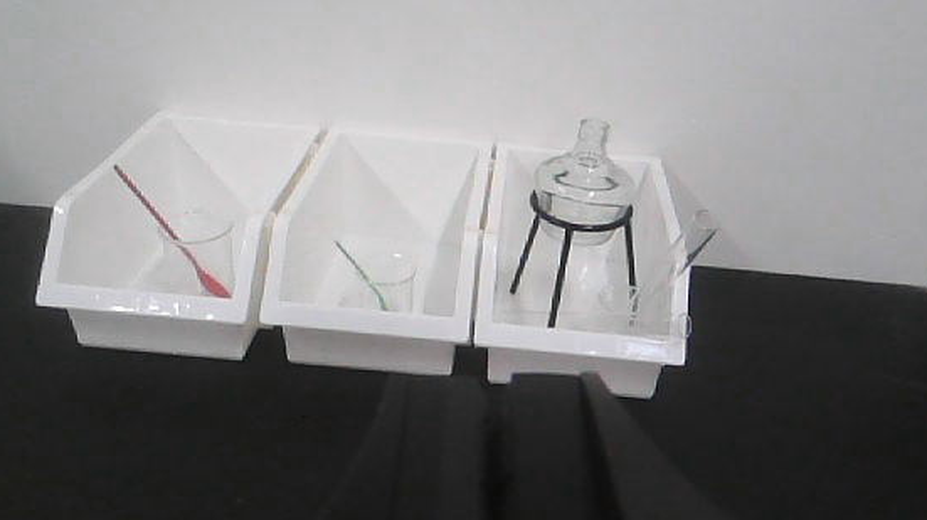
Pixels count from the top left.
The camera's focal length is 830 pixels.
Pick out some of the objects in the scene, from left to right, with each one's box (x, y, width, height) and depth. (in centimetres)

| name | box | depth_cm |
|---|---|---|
| white plastic bin | [37, 113, 283, 245] | 64.5 |
| clear beaker | [153, 210, 81, 86] | 67.9 |
| white plastic bin | [261, 130, 230, 245] | 78.4 |
| clear beaker | [335, 241, 82, 72] | 64.4 |
| white plastic bin | [474, 145, 216, 252] | 59.0 |
| clear glass flask | [535, 119, 101, 127] | 62.0 |

